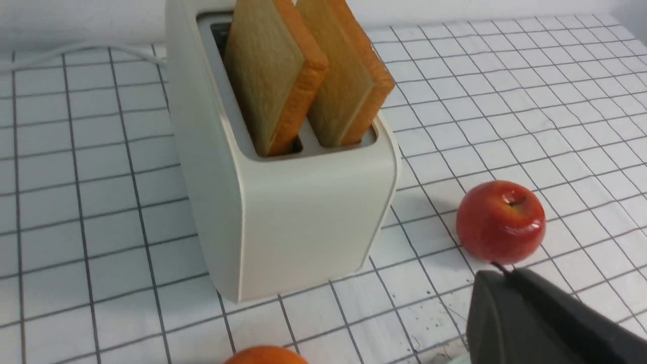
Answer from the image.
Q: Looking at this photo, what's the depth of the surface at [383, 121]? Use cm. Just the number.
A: 30.3
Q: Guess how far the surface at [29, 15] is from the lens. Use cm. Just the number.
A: 48.7
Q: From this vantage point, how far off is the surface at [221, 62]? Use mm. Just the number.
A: 322
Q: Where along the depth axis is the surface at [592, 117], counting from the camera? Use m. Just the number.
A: 0.692
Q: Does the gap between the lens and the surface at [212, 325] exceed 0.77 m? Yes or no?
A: no
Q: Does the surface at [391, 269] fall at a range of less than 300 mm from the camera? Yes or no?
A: no
